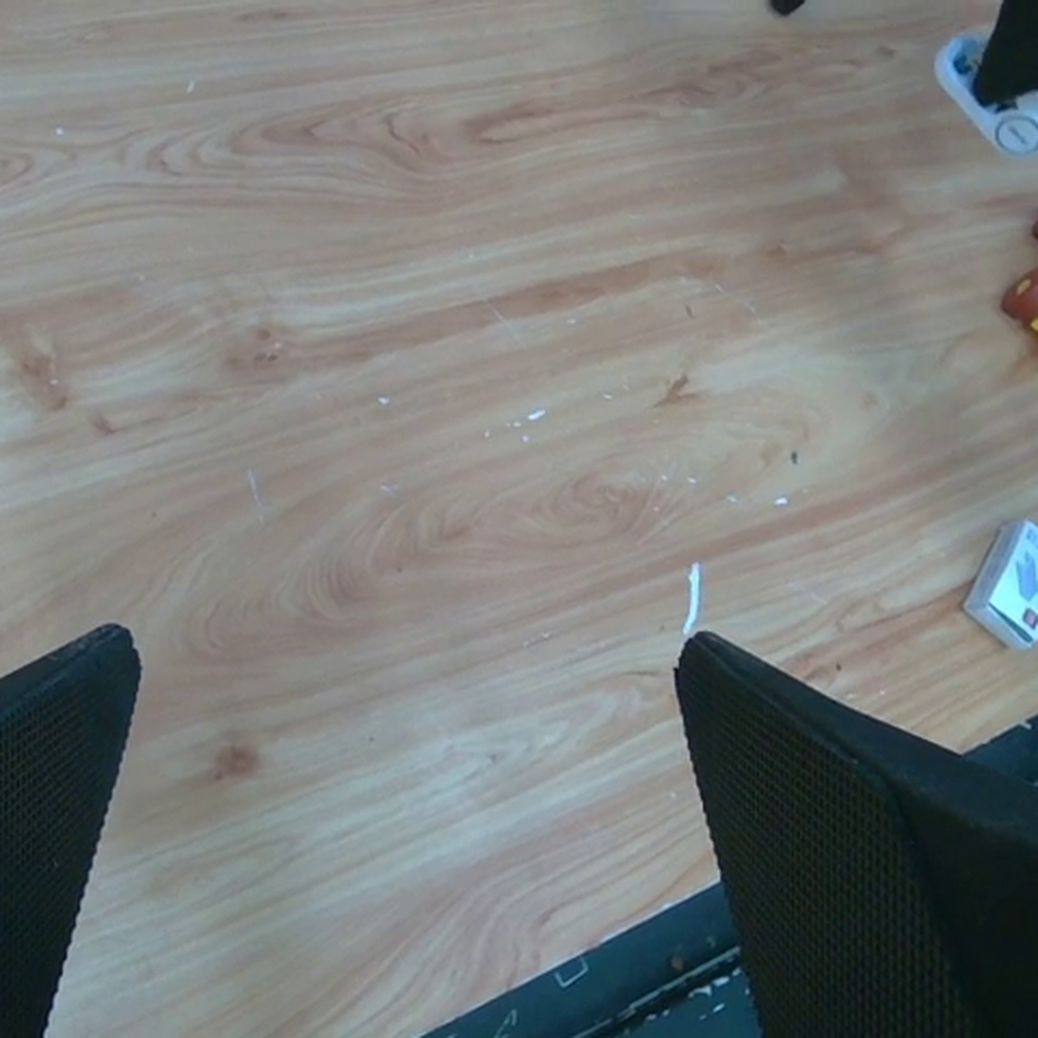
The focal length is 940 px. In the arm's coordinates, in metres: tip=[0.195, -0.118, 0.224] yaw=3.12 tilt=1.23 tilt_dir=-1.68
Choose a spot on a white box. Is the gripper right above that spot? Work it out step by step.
White box: at (1023, 571)
Going straight down, the gripper lands at: (270, 766)
Gap right in the picture ≈ 0.350 m
Gap up in the picture ≈ 0.104 m
Picture right, in the arm's axes = (cos(yaw), sin(yaw)) = (cos(3.12), sin(3.12)) = (-1.000, 0.022)
Picture up, in the arm's axes = (-sin(yaw), cos(yaw)) = (-0.022, -1.000)
Move = gap right × picture right + gap up × picture up = 0.350 × (-1.000, 0.022) + 0.104 × (-0.022, -1.000) = (-0.352, -0.096) m
New position = tip + move = (0.195, -0.118) + (-0.352, -0.096) = (-0.157, -0.214) m
Distance to move = √((-0.352)² + (-0.096)²) = 0.365 m
Lined up (within 0.02 m)? 0.365 ≥ 0.02, so no
